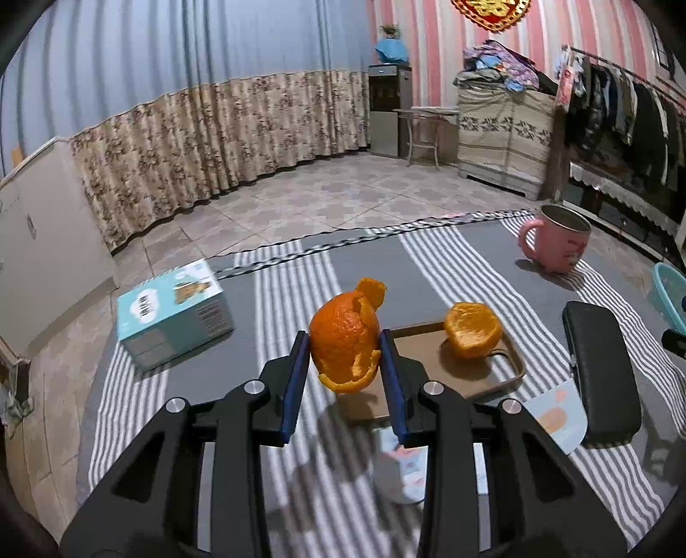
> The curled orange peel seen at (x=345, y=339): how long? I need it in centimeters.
Approximately 4.7 cm
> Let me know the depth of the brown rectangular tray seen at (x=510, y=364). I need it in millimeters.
Approximately 174 mm
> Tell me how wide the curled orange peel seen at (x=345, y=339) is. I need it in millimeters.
Approximately 31 mm
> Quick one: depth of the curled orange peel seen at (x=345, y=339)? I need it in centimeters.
Approximately 10.7 cm
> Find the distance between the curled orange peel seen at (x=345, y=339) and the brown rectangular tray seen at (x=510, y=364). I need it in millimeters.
Approximately 157 mm
